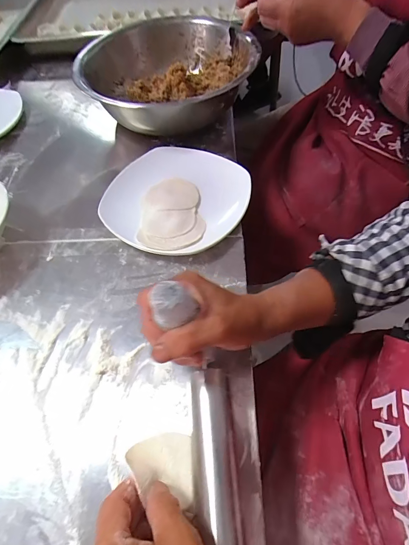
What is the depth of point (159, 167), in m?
0.408
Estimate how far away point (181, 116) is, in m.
0.477
